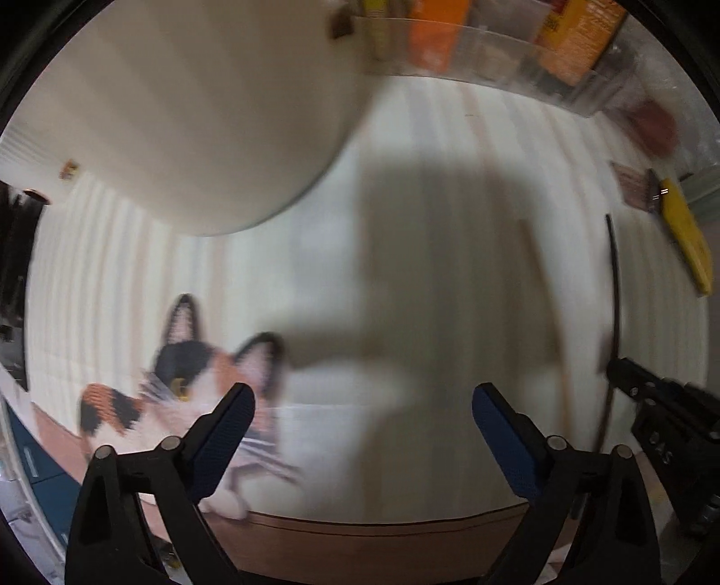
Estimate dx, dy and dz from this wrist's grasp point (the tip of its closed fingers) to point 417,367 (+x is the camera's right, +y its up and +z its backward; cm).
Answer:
(3.0, 0.1, -1.8)

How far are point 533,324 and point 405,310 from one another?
83 mm

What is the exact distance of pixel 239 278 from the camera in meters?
0.16

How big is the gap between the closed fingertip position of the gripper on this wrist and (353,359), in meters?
0.02

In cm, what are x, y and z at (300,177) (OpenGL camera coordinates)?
(-3.8, 7.9, -15.1)

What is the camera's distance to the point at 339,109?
162 mm

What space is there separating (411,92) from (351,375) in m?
0.22

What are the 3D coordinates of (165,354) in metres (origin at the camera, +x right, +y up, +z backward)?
(-0.140, -0.034, -0.156)

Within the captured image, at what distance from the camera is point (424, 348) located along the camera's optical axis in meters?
0.15

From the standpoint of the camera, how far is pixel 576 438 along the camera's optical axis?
137 millimetres

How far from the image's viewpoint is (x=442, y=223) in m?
0.16

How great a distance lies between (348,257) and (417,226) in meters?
0.04

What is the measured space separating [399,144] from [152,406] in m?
0.26

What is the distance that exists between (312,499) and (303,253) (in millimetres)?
155

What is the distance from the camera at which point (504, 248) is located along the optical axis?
154 millimetres

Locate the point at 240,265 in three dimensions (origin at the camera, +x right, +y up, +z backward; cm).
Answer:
(-7.8, 2.6, -16.0)

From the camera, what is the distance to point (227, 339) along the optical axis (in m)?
0.15

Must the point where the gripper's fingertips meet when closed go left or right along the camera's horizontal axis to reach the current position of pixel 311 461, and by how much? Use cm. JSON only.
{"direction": "left", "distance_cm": 3.1}

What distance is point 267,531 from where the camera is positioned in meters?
0.14

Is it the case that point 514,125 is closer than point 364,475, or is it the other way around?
point 364,475

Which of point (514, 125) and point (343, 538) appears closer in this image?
point (343, 538)

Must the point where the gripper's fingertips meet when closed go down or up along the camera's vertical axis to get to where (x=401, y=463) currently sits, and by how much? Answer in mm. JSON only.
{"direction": "down", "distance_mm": 58}

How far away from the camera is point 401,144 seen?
165mm

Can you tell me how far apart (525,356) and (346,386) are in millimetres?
110
